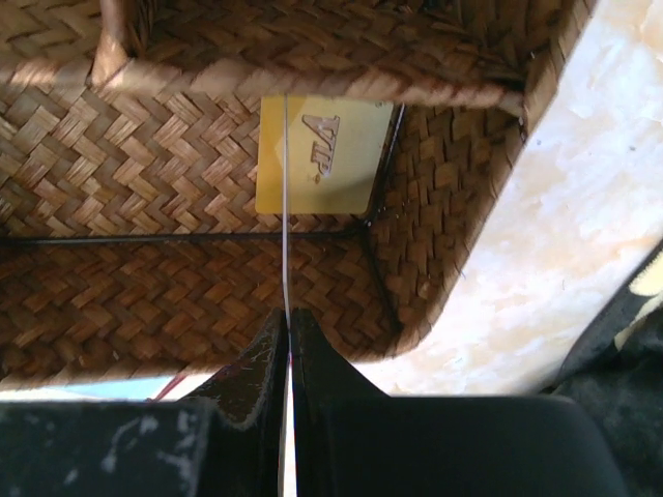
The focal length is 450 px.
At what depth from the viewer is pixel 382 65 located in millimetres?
98

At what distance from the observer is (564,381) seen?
38.3 centimetres

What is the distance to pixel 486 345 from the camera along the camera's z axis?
34.4cm

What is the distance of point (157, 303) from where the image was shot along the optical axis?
178 millimetres

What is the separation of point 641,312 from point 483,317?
11.0cm

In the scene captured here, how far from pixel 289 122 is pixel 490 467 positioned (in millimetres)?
168

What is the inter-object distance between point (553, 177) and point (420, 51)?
15.5cm

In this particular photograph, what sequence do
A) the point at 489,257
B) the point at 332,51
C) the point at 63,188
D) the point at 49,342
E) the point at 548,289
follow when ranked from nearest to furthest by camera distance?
the point at 332,51 → the point at 49,342 → the point at 63,188 → the point at 489,257 → the point at 548,289

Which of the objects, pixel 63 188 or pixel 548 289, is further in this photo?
pixel 548 289

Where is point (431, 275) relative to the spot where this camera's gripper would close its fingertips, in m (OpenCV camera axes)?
(0.049, -0.012, 0.016)

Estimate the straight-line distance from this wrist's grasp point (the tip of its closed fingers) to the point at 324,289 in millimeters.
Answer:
48

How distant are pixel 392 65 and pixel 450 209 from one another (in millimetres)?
64

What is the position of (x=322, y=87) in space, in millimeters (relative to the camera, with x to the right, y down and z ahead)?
(-2, -33, 91)

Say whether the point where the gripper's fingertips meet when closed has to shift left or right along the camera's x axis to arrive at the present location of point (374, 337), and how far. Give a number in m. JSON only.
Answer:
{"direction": "right", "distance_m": 0.030}

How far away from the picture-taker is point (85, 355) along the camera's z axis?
0.155m

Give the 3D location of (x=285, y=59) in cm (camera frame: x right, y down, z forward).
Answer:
(-1.0, -3.9, 9.2)

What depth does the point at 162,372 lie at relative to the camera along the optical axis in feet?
0.517

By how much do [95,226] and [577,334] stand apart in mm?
349

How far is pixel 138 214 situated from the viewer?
19.9cm

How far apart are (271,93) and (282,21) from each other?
1.34 inches

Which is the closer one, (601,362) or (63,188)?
(63,188)

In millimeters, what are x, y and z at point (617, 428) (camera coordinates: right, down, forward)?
(206, 130, 332)

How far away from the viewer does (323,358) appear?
0.096 m

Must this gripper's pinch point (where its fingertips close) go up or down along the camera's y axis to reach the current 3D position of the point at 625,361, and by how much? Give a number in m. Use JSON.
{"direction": "down", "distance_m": 0.062}

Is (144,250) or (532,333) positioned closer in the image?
(144,250)

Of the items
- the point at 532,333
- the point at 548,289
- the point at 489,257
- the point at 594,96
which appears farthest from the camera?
the point at 532,333

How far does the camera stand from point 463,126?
0.142m
